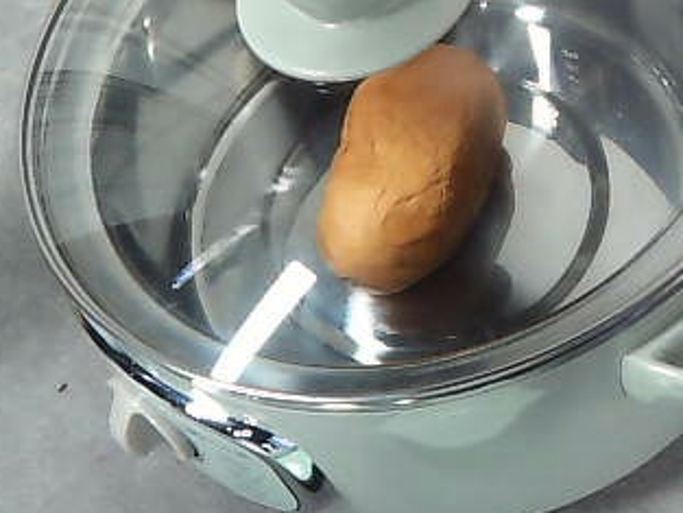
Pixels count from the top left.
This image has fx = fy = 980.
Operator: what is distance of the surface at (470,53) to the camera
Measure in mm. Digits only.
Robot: 358
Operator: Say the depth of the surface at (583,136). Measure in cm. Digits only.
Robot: 39.4
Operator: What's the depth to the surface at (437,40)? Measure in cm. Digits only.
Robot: 27.2
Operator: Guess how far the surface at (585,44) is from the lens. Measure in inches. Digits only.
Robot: 15.3
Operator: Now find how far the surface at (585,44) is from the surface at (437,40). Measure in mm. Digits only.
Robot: 135
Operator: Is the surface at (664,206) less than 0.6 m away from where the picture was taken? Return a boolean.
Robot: true
